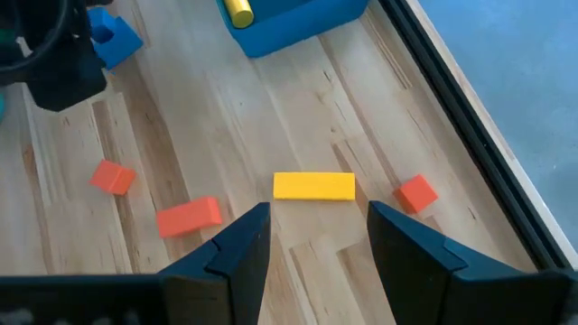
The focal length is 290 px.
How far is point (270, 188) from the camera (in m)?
0.343
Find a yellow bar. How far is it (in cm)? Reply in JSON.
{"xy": [314, 186], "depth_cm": 32.5}
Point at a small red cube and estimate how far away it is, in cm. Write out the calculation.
Location: (415, 193)
Edges: (401, 204), (430, 184)
Size in pixels = sqrt((430 - 401)^2 + (204 - 184)^2) = 35 px
Actual size: about 3.6 cm
Distance = focal length * actual size / size in pixels = 290 * 3.6 / 35 = 29.8 cm
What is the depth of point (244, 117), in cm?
36.6
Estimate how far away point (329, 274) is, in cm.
31.7
